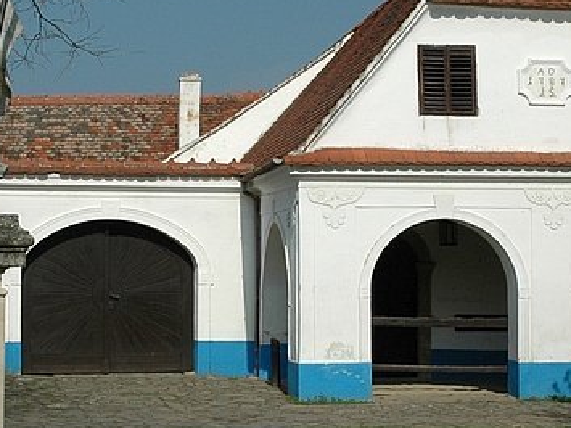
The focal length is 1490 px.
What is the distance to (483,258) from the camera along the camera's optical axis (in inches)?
1039

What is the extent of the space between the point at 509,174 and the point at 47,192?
807cm

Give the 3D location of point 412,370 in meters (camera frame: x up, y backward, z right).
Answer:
(-2.55, -24.41, 2.07)

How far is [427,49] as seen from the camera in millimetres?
22698

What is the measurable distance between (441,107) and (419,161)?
4.04 feet

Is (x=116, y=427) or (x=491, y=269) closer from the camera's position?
(x=116, y=427)

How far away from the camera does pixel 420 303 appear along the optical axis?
26908 mm

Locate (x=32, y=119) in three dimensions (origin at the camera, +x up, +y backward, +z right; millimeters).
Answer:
(2019, -31923, -5417)

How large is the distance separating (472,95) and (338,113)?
2.10 m

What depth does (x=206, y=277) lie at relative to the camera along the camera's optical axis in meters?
26.1

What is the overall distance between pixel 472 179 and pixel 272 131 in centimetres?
679

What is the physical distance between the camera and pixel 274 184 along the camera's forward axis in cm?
2398

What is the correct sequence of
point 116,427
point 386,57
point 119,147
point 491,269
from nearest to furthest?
point 116,427, point 386,57, point 491,269, point 119,147

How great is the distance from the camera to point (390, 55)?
22474 millimetres

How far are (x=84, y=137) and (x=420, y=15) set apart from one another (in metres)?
11.0

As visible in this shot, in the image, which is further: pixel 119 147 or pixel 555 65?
pixel 119 147

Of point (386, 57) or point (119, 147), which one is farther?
point (119, 147)

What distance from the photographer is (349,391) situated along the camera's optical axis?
71.6ft

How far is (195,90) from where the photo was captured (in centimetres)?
3012

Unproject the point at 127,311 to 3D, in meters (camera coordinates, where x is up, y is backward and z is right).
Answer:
(-1.71, -26.21, -2.77)

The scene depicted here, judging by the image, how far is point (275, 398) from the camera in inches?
863

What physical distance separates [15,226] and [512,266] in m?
16.2

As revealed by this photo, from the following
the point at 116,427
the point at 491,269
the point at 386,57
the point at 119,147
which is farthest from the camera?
the point at 119,147
